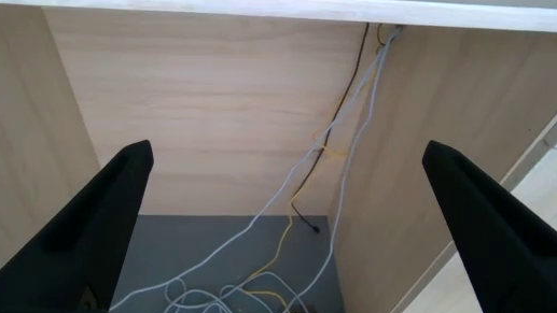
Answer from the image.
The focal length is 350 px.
Need the closer of point (379, 42) and point (338, 253) to the camera. Point (379, 42)
Estimate how far from the lens point (548, 56) is. (in inches) Roughly is fine. 17 in
Determine whether point (11, 104) is positioned at a distance of less than 10 in from the camera. No
distance point (334, 27) and point (38, 151)
(in inches) Roughly is fine. 28 in
Estimate depth: point (405, 100). (in inches) Roughly is fine. 30 in
So how far away from us is point (38, 151) in this picture in inches? Roughly is fine. 30 in
How far is point (334, 27) from me, looking through this camera in inches? Roughly is fine. 33 in
